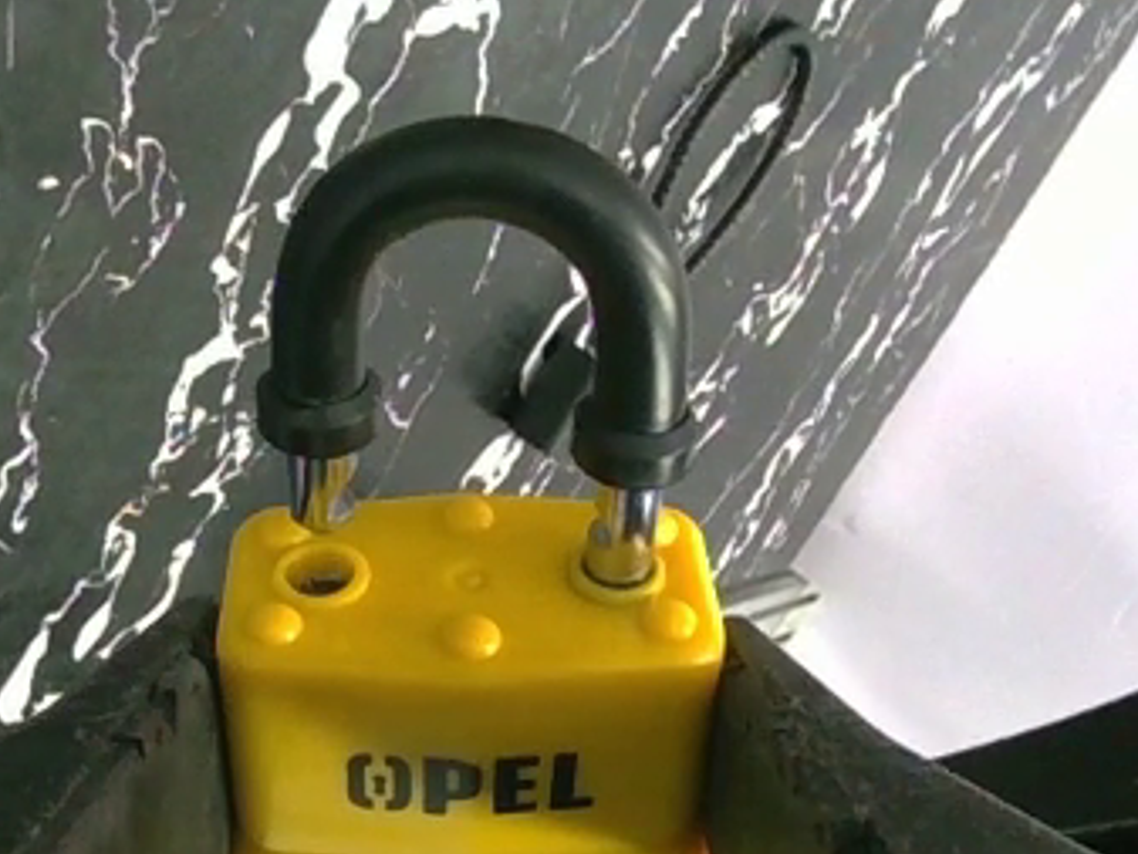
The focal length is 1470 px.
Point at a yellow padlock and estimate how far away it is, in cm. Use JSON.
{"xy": [471, 636], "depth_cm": 12.2}
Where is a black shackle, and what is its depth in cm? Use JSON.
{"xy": [491, 170], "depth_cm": 10.6}
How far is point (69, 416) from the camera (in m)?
0.279
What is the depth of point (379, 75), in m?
0.288
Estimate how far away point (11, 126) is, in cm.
22.7
